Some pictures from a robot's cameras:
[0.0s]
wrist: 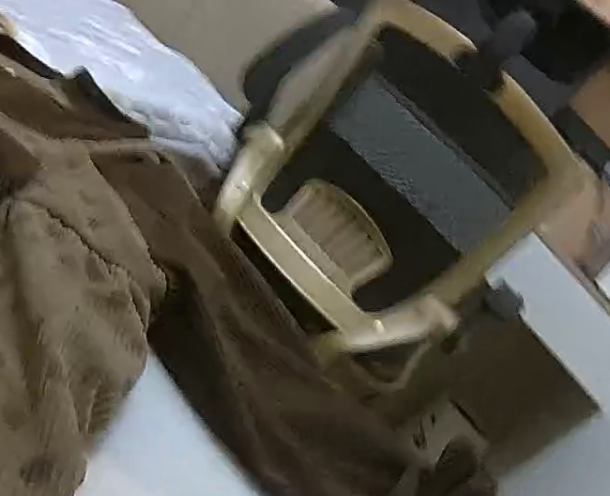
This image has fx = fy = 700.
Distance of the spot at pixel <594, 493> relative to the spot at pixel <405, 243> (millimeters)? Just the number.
585
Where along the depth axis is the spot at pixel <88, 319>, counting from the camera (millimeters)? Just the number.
252
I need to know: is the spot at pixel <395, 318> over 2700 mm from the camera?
No.
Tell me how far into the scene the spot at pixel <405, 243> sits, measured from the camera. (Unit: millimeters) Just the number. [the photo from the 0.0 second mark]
1186
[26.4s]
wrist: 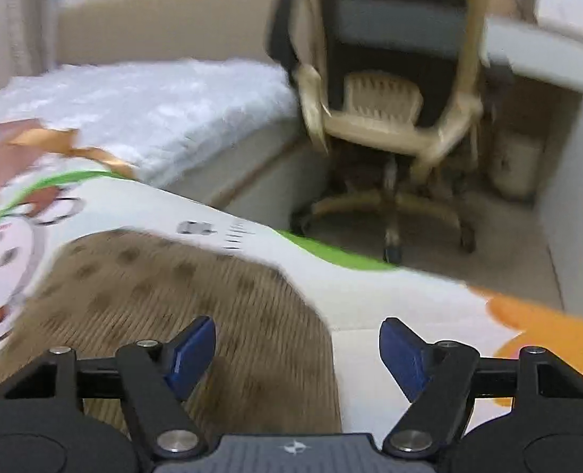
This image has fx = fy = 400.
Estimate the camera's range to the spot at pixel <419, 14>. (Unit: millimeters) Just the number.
767
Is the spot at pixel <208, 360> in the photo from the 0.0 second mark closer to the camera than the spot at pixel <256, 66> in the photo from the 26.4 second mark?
Yes.
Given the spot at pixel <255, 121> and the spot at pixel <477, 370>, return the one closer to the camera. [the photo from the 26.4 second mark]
spot at pixel <477, 370>
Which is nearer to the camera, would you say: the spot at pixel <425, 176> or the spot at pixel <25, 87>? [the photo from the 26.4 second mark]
spot at pixel <425, 176>
